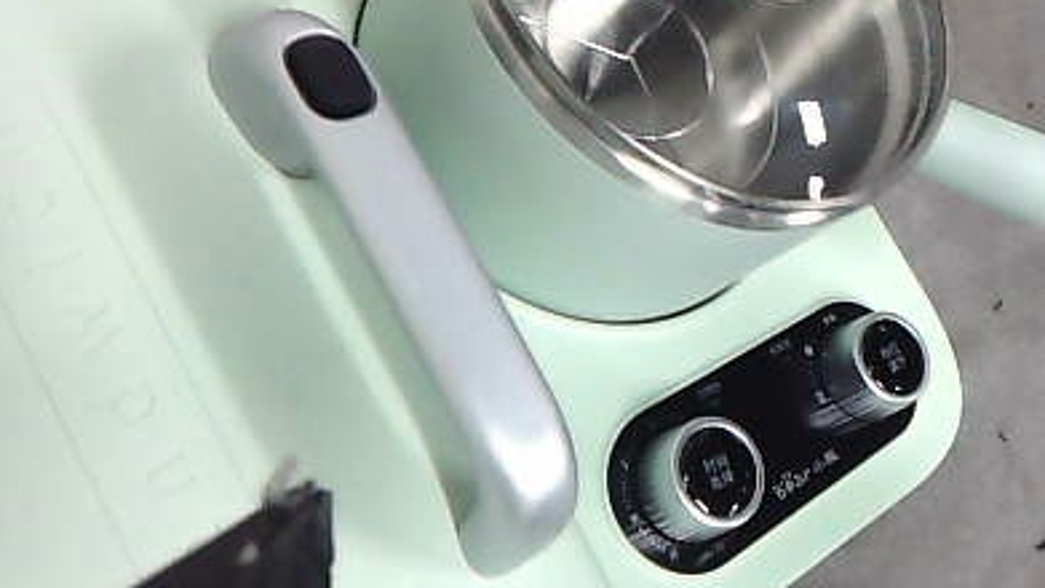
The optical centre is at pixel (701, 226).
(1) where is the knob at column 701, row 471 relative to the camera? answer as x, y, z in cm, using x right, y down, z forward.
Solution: 0.0, 7.0, 34.6
